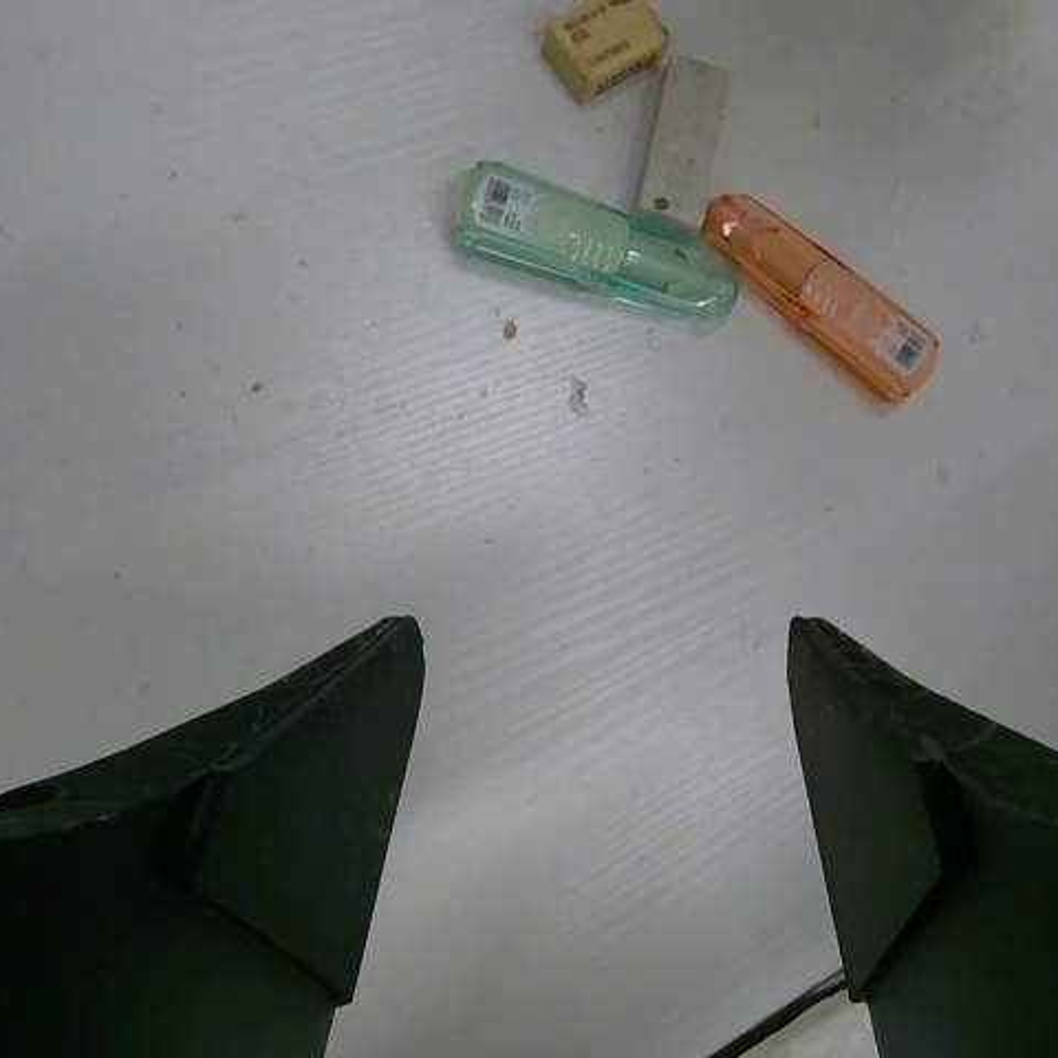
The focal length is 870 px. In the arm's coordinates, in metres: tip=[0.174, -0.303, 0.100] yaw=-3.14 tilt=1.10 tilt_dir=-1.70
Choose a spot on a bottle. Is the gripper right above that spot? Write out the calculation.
Bottle: pixel (521, 221)
Spot straight below the gripper: (528, 662)
Gap right in the image: about -0.007 m
Gap up in the image: about 0.120 m
Image right, in the arm's axes = (cos(yaw), sin(yaw)) = (cos(-3.14), sin(-3.14)) = (-1.000, -0.002)
Image up, in the arm's axes = (-sin(yaw), cos(yaw)) = (0.002, -1.000)
Move = gap right * image right + gap up * image up = -0.007 * (-1.000, -0.002) + 0.120 * (0.002, -1.000) = (0.007, -0.120) m
Target = tip + move = (0.174, -0.303) + (0.007, -0.120) = (0.181, -0.423) m
Length of the move = sqrt(0.007^2 + (-0.120)^2) = 0.120 m
Lined up (within 0.02 m)? 0.120 >= 0.02, so no
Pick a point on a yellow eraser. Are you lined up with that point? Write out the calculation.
Yellow eraser: pixel (598, 45)
Spot straight below the gripper: (528, 662)
Gap right in the image: about 0.014 m
Gap up in the image: about 0.181 m
Image right, in the arm's axes = (cos(yaw), sin(yaw)) = (cos(-3.14), sin(-3.14)) = (-1.000, -0.002)
Image up, in the arm's axes = (-sin(yaw), cos(yaw)) = (0.002, -1.000)
Move = gap right * image right + gap up * image up = 0.014 * (-1.000, -0.002) + 0.181 * (0.002, -1.000) = (-0.014, -0.181) m
Target = tip + move = (0.174, -0.303) + (-0.014, -0.181) = (0.160, -0.484) m
Length of the move = sqrt((-0.014)^2 + (-0.181)^2) = 0.182 m
Lined up (within 0.02 m)? 0.182 >= 0.02, so no
